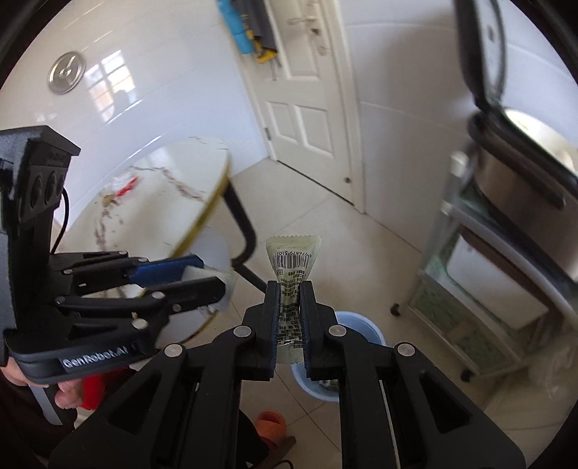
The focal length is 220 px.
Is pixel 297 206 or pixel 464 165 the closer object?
pixel 464 165

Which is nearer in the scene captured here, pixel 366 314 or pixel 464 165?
pixel 464 165

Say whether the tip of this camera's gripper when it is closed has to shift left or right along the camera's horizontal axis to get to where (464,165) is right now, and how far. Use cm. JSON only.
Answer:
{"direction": "right", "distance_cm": 25.2}

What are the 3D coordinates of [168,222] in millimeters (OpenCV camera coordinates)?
(-139, -13, 235)

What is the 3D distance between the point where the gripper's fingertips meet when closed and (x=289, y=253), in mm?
26

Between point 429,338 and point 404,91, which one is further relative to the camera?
point 429,338

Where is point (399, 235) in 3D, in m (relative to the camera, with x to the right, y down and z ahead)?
(0.495, 0.008, 0.907)

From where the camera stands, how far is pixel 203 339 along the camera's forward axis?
800mm

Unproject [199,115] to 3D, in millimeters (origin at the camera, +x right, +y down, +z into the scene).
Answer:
(-564, -753, 1198)

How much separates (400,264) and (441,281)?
42.3 centimetres

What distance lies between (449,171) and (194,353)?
36.7cm

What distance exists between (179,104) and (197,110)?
129 millimetres

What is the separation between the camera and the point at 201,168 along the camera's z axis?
1.012 ft

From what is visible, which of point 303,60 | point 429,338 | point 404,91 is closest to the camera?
point 404,91

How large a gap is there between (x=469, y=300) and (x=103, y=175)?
1.779 meters

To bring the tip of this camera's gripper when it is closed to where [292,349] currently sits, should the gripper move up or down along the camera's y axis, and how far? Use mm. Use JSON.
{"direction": "down", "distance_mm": 23}

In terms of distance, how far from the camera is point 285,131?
1231 millimetres

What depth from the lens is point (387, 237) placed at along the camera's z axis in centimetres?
93.3

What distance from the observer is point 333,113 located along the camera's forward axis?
79.7cm

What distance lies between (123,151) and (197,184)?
1243 millimetres

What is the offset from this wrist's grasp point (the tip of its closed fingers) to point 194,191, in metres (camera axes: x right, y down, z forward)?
(-0.122, -0.091, 0.138)

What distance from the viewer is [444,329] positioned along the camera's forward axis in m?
0.490

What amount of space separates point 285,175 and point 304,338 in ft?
4.654

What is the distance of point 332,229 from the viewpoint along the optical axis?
41.09 inches

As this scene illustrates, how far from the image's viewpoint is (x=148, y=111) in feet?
3.264

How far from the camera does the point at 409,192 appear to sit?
0.712m

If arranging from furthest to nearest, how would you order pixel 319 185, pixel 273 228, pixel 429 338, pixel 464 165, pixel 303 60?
pixel 319 185, pixel 273 228, pixel 303 60, pixel 429 338, pixel 464 165
